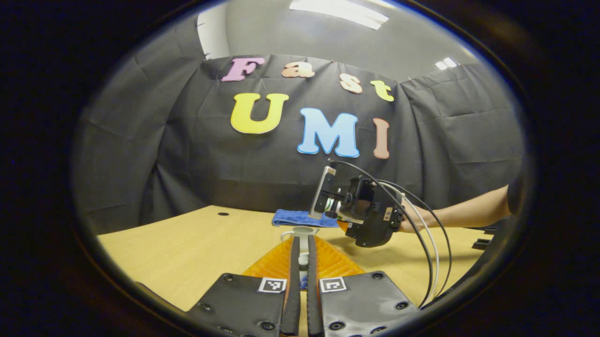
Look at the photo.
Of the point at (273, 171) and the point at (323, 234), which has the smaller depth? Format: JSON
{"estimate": "point at (323, 234)"}
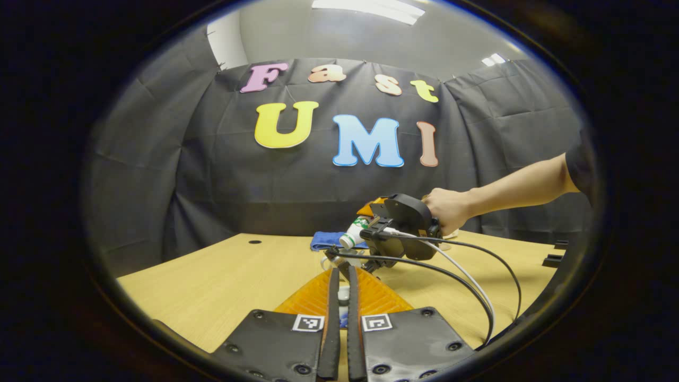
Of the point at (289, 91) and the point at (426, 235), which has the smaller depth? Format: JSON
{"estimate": "point at (426, 235)"}
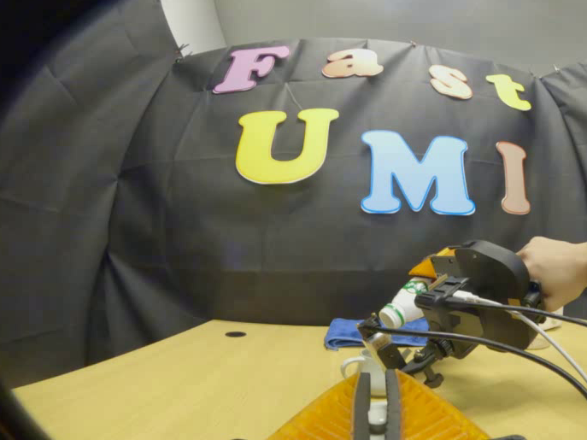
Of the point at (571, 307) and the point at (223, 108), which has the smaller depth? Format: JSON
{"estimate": "point at (571, 307)"}
